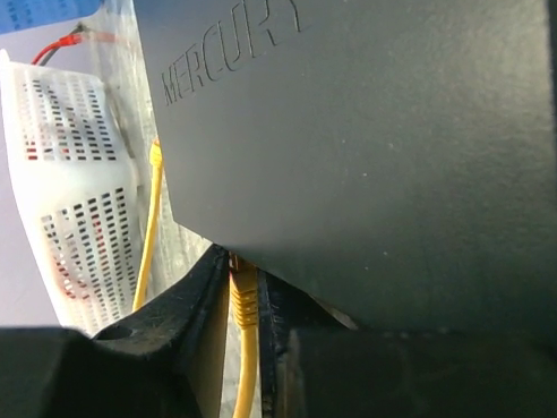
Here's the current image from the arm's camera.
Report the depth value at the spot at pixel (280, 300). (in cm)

9.3 cm

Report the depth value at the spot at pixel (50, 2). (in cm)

36.1 cm

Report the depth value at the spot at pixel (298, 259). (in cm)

9.6 cm

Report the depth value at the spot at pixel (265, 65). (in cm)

9.1 cm

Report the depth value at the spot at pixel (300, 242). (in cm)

9.4 cm

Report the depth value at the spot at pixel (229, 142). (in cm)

11.5 cm

